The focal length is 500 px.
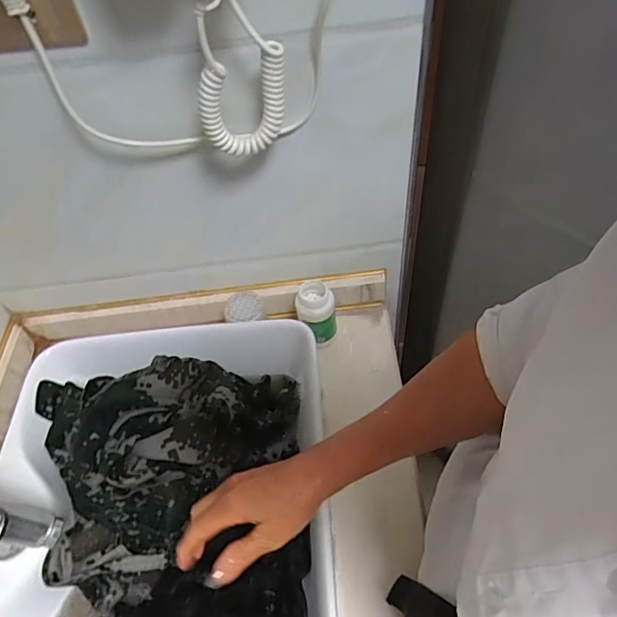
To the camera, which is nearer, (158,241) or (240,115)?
(240,115)

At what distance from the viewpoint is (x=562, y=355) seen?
0.290m

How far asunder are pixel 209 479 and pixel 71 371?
23.6cm

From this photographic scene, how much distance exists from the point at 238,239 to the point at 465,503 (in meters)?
0.434

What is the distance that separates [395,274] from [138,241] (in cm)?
38.2

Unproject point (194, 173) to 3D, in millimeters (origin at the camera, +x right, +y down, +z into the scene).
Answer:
(-136, -161, 596)

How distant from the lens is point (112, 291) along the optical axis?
74.4 cm

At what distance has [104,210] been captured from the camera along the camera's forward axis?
0.617 m

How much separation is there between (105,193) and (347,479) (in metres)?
0.432

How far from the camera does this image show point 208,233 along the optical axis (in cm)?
67.0

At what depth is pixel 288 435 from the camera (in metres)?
0.587

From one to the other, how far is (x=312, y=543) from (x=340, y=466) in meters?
0.126

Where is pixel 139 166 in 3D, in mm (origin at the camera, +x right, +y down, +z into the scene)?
(-193, -163, 575)

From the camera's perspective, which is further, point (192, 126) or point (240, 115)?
point (240, 115)

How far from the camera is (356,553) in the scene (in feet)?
2.021

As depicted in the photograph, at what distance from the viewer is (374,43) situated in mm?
468

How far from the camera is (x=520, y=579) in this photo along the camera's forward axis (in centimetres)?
23.5

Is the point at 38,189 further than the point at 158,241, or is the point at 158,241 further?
the point at 158,241

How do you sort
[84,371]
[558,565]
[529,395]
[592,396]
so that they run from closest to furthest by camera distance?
[558,565]
[592,396]
[529,395]
[84,371]

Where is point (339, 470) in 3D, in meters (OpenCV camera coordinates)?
(0.027, 0.141, 0.430)

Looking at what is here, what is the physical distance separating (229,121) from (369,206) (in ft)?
0.697

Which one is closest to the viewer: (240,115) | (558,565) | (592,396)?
(558,565)

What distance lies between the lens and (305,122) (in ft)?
1.797
